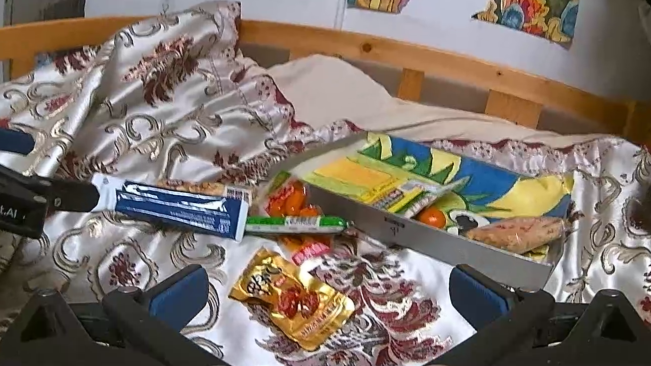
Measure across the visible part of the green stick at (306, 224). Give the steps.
Real size: about 10.5 cm
Opposite edges: (245, 226), (349, 224)
Size in pixels = sqrt((349 - 245)^2 + (226 - 224)^2) = 104 px
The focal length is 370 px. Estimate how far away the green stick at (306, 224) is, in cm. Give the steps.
Depth = focal length * real size / size in pixels = 370 * 10.5 / 104 = 37.4 cm
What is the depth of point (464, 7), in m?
0.711
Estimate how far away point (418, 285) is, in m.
0.311
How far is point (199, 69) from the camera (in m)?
0.662
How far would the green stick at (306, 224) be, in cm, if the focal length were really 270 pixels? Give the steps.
Depth = focal length * real size / size in pixels = 270 * 10.5 / 104 = 27.3 cm
